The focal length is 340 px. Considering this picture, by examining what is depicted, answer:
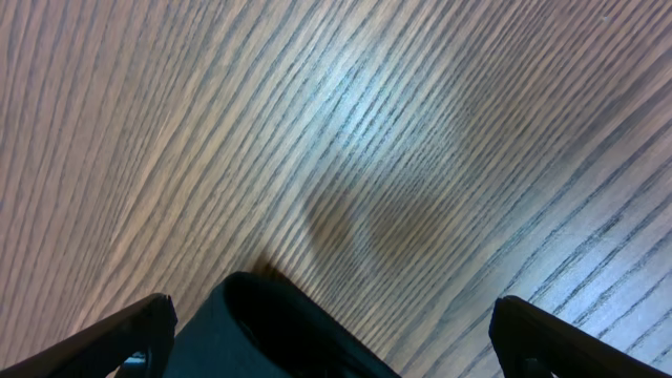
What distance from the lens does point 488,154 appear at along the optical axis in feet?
0.464

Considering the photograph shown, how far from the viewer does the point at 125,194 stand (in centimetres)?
19.7

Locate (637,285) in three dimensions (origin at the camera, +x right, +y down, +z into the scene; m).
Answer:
(0.122, 0.039, 0.135)

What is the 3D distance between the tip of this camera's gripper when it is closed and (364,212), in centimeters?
7.1

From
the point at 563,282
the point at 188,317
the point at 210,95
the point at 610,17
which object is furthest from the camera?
the point at 188,317

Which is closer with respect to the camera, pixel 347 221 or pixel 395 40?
pixel 395 40

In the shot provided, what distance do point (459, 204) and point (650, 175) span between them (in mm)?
69

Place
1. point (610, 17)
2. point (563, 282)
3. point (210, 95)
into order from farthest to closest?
point (210, 95) > point (563, 282) > point (610, 17)

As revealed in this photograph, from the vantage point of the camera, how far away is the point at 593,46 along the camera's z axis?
0.411 ft

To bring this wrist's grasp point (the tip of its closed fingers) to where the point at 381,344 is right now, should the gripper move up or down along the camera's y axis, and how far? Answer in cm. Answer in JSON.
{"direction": "down", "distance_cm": 4.4}

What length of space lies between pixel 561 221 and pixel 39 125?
285 mm

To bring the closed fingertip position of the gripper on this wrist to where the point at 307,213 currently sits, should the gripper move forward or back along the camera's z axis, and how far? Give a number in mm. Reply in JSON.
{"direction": "forward", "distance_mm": 73}

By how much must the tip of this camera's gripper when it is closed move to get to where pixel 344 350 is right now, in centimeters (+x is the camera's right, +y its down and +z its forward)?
(0.6, 4.8, 7.7)

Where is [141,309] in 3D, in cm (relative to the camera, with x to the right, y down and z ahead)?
(-4.6, 2.9, 8.0)

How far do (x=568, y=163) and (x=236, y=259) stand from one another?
16.2cm

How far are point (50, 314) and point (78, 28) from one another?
189 millimetres

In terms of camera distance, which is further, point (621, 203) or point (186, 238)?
point (186, 238)

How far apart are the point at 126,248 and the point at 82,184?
47 millimetres

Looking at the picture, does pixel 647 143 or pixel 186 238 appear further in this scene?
pixel 186 238

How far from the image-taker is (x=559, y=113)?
132 millimetres

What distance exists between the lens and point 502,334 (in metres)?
0.089

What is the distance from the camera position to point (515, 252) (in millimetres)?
146

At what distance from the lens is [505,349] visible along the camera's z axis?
88 mm

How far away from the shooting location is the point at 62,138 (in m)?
0.202

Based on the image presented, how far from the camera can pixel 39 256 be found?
0.741ft

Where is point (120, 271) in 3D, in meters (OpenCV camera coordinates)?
(-0.132, 0.052, 0.209)

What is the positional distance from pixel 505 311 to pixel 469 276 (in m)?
0.067
